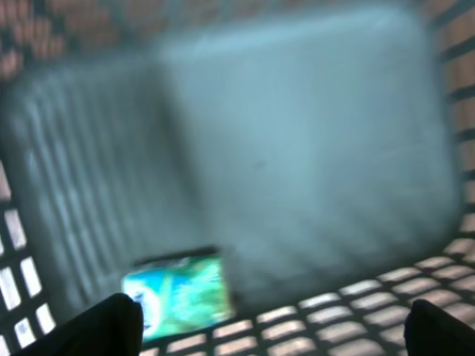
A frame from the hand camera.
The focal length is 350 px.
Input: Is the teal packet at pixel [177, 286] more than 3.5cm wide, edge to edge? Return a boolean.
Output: true
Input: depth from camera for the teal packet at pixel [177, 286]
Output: 26.5cm
